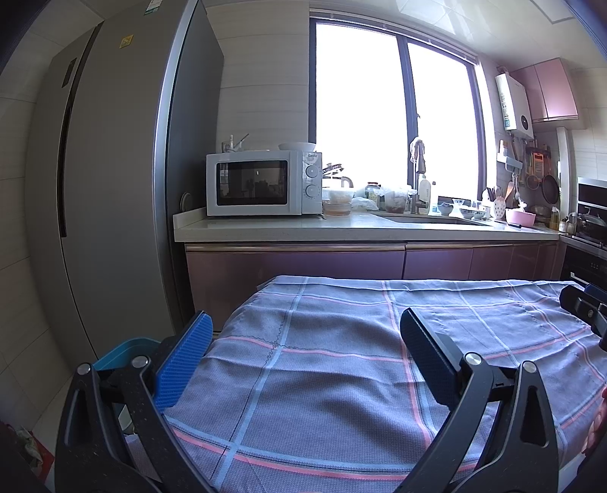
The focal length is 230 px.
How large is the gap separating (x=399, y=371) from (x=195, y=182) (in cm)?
93.2

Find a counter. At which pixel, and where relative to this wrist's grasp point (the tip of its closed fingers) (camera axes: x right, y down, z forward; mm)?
[342, 228], offset (109, -86, 570)

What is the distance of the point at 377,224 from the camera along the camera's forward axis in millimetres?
783

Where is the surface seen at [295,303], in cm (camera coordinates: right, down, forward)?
(-1.8, 9.9, 38.9)

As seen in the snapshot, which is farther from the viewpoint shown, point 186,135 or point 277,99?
point 277,99

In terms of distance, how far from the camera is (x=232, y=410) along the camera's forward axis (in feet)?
0.56

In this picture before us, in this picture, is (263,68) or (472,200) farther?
(472,200)

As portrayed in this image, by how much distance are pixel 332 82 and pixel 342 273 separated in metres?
1.19

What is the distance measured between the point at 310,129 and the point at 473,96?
58.82 inches

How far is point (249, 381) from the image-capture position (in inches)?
8.29

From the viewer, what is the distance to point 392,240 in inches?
28.40

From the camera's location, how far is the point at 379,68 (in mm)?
1177

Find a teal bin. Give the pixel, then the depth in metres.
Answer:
(121,351), 0.285 metres

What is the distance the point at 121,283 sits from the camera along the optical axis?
22.56 inches

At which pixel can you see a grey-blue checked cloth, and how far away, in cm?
(342, 379), 21.5 cm

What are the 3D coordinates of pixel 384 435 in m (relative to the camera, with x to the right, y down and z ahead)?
(0.068, 0.165, 0.143)

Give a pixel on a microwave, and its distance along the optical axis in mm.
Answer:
[262,182], 840 mm

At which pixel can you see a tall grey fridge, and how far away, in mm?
(114,190), 508 mm

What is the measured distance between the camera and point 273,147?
115.5 centimetres

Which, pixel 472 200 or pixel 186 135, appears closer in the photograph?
pixel 186 135

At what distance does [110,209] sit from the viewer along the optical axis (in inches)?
20.38

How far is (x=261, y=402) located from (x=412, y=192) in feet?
4.17
